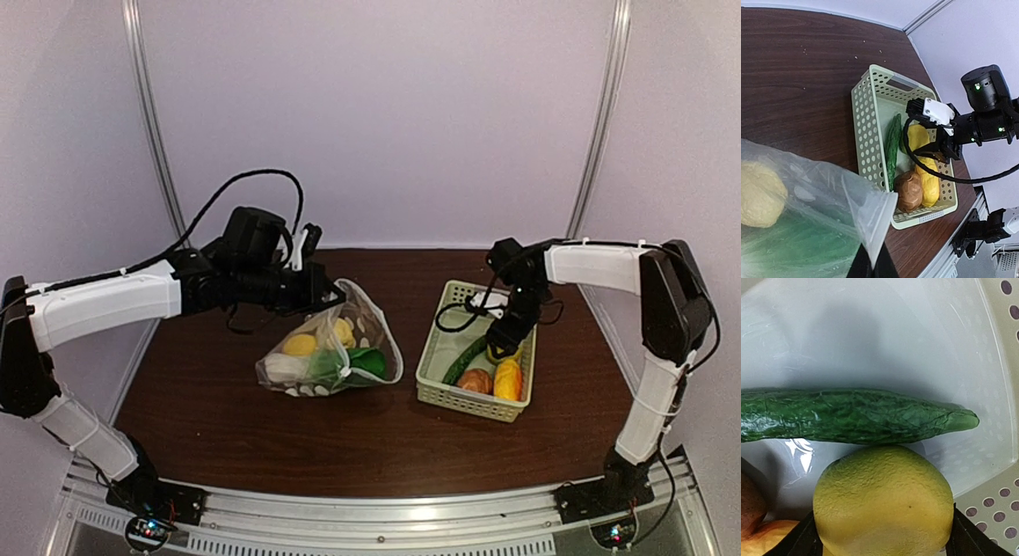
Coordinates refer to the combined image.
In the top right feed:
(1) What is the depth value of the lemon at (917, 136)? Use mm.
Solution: 421 millimeters
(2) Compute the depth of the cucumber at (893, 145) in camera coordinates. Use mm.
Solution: 405 millimeters
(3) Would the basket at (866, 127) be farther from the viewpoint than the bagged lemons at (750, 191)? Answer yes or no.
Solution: yes
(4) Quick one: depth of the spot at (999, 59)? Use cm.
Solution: 54.5 centimeters
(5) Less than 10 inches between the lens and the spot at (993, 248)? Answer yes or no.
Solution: no
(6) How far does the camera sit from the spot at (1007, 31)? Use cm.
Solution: 49.8 centimeters
